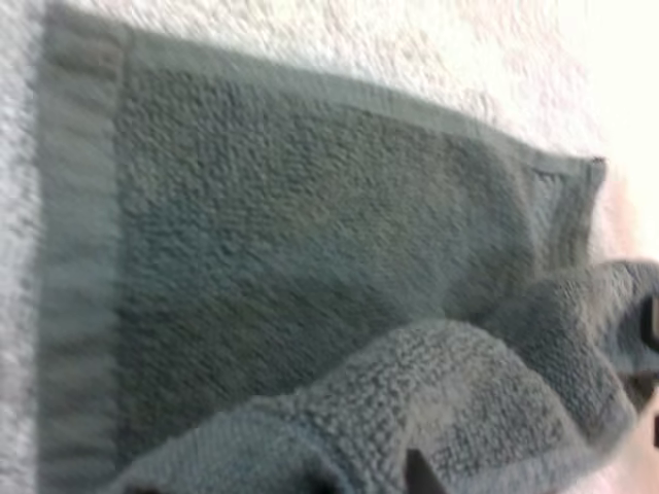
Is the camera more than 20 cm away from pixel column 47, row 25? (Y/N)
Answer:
N
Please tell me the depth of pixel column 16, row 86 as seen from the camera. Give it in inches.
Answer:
roughly 3.5 in
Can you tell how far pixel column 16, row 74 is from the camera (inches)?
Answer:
roughly 3.5 in
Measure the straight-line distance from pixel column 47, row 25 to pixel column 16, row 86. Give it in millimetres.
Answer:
roughly 11 mm
